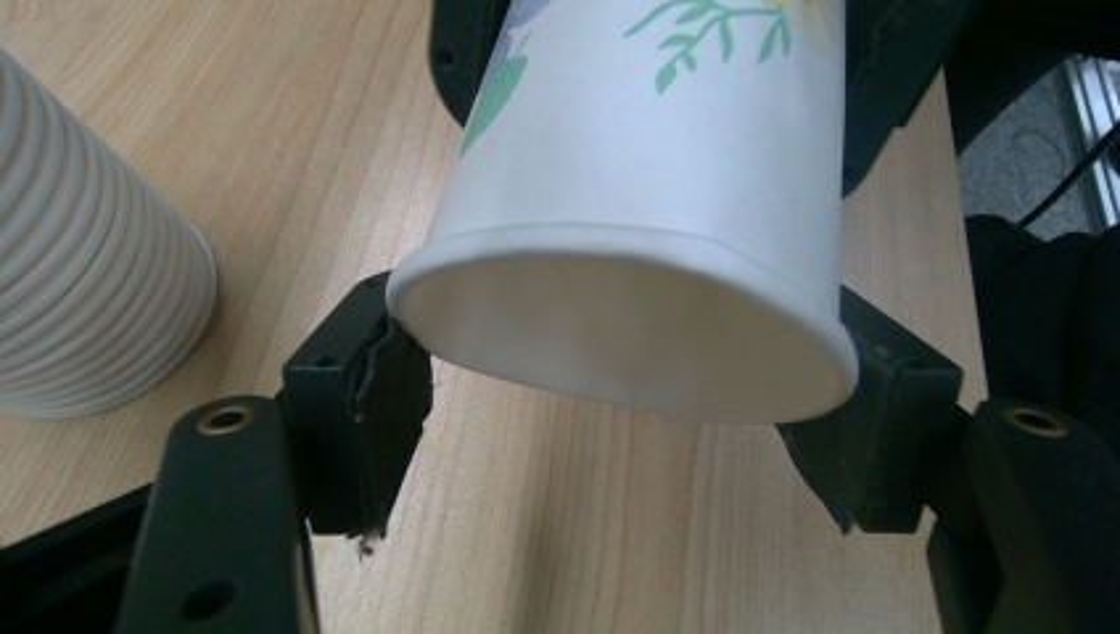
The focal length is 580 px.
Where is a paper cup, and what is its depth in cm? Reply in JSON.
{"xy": [619, 276], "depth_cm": 6.0}
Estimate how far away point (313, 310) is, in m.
0.180
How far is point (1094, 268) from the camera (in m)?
0.226
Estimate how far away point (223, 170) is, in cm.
20.0
